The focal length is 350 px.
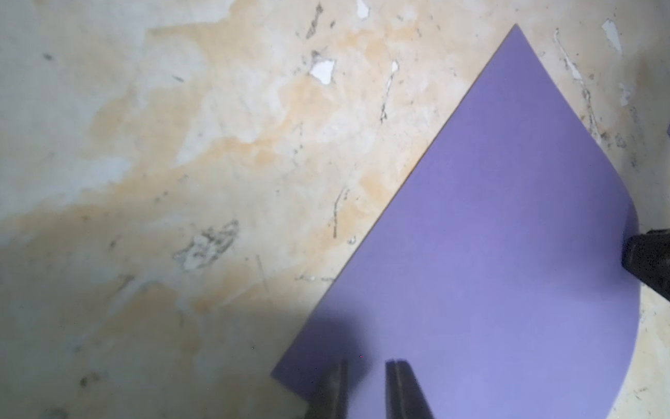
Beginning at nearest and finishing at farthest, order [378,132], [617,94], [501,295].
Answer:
1. [378,132]
2. [501,295]
3. [617,94]

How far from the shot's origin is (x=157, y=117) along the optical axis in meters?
0.084

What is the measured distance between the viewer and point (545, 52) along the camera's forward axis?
135 millimetres

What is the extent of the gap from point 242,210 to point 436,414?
0.295 ft

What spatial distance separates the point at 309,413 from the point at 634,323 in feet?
0.601

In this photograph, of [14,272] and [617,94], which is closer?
[14,272]

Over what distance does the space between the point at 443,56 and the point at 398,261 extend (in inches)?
2.67

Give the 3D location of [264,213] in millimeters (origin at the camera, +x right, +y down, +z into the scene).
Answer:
(-18, 0, 94)

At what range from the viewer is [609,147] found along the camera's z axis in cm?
15.5

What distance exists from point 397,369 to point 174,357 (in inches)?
2.09

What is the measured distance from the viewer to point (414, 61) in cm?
11.0

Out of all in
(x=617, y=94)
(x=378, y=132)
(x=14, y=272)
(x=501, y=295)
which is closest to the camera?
(x=14, y=272)

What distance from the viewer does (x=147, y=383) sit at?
3.40 inches

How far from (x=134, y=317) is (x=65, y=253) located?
19 millimetres

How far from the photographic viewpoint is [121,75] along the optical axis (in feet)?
0.267

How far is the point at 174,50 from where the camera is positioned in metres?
0.085

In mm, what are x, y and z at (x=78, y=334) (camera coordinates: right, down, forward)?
(-53, 24, 81)

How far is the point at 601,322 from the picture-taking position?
15.5 cm

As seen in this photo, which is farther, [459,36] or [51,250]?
[459,36]

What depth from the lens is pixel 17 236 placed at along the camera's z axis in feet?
0.252

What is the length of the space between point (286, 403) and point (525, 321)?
0.096m

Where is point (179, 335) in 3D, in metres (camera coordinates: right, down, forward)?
(-0.036, 0.027, 0.088)

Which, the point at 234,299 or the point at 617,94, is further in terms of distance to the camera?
the point at 617,94
